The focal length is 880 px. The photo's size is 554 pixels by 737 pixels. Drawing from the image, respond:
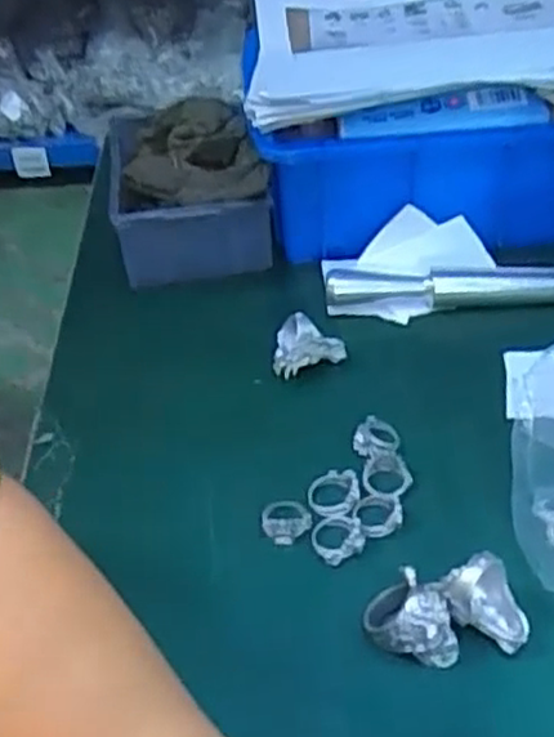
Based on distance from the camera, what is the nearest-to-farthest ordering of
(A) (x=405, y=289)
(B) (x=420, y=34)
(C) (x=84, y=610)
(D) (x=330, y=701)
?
(C) (x=84, y=610)
(D) (x=330, y=701)
(A) (x=405, y=289)
(B) (x=420, y=34)

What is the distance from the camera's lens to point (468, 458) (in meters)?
0.41

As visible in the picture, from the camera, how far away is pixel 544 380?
0.45 meters

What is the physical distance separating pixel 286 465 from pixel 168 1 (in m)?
2.25

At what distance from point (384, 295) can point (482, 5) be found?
0.24 meters

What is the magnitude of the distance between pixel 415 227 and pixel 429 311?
0.184 ft

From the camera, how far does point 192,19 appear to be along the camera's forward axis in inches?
95.33

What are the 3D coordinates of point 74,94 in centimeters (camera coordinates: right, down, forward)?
(-56.5, -76.4, 246.7)

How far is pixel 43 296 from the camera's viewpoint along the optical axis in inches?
73.27

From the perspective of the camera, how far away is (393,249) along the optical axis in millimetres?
527

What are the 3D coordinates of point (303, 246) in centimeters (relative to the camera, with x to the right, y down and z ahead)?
(1.7, -7.6, 54.7)

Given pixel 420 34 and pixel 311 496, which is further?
pixel 420 34

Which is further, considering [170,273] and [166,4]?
[166,4]

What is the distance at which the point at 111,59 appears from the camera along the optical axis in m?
2.37

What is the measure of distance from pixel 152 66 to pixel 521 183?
1969mm

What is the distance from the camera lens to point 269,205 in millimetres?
522

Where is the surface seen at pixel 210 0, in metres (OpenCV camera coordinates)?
(-0.175, -0.972, 2.320)

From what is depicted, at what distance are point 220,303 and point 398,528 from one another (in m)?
0.20

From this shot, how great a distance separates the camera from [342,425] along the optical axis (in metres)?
0.44

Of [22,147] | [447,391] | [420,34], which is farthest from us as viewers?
[22,147]

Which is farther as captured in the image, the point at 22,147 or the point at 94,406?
the point at 22,147

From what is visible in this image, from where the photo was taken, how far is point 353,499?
40.0 cm

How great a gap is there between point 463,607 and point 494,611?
0.047 ft
